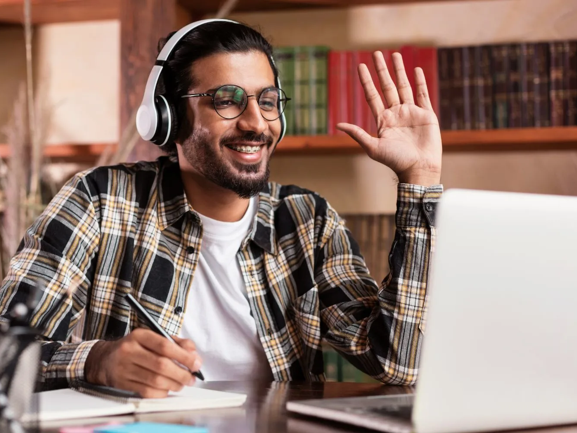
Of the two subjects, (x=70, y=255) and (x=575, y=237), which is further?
(x=70, y=255)

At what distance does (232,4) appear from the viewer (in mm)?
2358

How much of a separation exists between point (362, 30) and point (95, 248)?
4.78 feet

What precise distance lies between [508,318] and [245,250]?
0.91 meters

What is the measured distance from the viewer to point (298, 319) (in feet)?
4.94

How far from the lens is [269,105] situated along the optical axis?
1.59 metres

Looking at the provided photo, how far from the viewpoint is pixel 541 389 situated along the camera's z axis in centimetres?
74

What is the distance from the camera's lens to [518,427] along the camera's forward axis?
30.3 inches

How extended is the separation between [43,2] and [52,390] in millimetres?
1782

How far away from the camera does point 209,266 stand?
61.0 inches

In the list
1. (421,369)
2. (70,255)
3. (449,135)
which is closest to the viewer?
(421,369)

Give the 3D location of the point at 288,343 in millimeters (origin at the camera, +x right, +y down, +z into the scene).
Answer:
(1, 266, 1510)

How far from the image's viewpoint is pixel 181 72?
1.61 m

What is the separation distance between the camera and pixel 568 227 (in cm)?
70

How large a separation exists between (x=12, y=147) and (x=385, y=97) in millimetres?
1430

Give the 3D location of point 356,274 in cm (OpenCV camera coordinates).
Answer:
(14, 12, 152)

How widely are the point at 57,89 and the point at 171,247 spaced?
57.7 inches

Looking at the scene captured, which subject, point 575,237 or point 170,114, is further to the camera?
point 170,114

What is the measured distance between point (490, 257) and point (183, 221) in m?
0.97

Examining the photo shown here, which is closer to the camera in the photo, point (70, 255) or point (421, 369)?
point (421, 369)

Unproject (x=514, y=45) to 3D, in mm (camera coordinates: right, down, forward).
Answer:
(707, -535, 2256)

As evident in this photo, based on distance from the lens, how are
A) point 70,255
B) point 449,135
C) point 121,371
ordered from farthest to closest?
point 449,135 > point 70,255 > point 121,371

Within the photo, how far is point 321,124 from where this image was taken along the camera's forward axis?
234 cm
